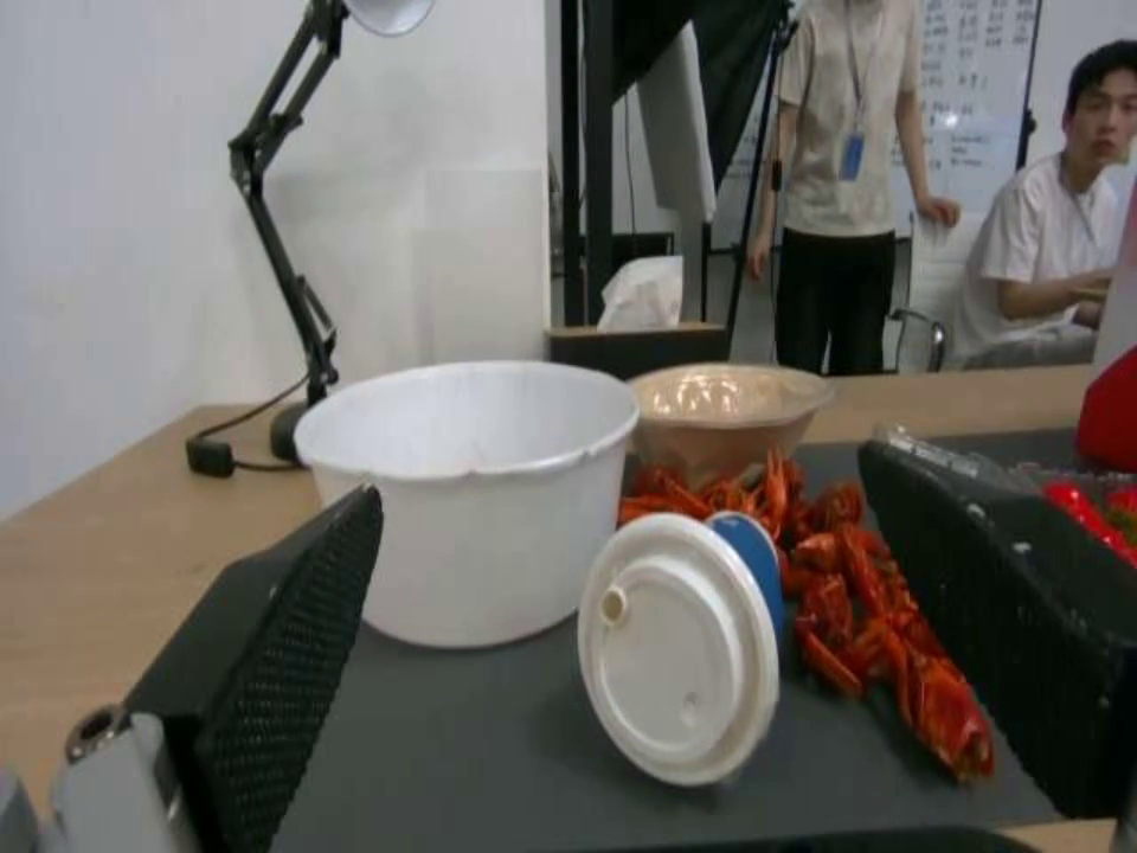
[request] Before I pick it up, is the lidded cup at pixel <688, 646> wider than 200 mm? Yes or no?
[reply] no
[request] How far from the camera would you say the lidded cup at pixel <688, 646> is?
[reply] about 22.7 cm
